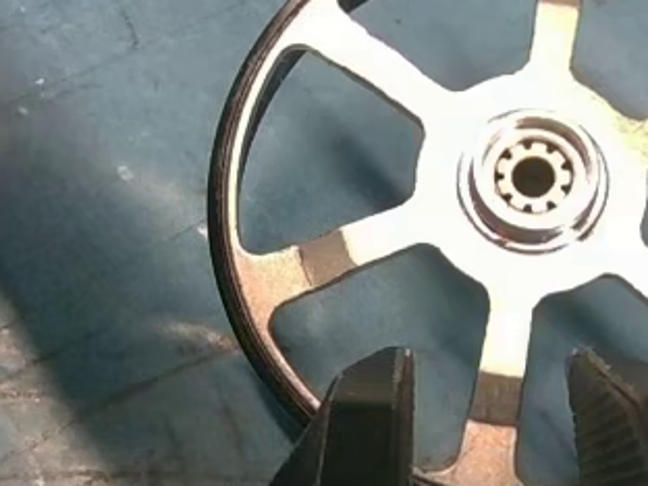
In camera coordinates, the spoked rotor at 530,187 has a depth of 4.1 inches.
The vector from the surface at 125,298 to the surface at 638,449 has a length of 3.1 inches.
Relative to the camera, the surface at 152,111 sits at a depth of 5.6 inches.
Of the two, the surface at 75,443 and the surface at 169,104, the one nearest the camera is the surface at 75,443.
